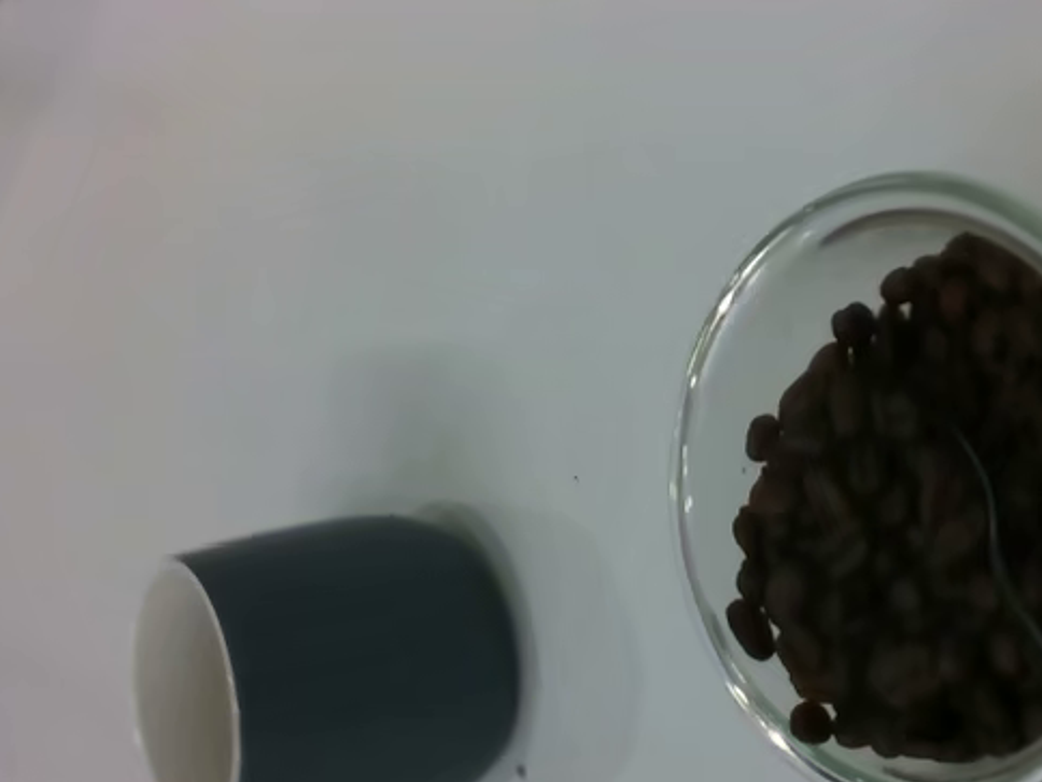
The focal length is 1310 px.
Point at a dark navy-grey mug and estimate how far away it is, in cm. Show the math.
Position in the image: (328, 666)
Endpoints: (136, 708), (514, 645)
Apparent size = sqrt((514 - 136)**2 + (708 - 645)**2) = 383 px
Real size ~ 11.2 cm
Distance = focal length * real size / apparent size = 1310 * 11.2 / 383 = 38.3 cm
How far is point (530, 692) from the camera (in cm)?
39.3
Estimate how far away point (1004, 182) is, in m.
0.254
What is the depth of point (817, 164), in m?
0.289
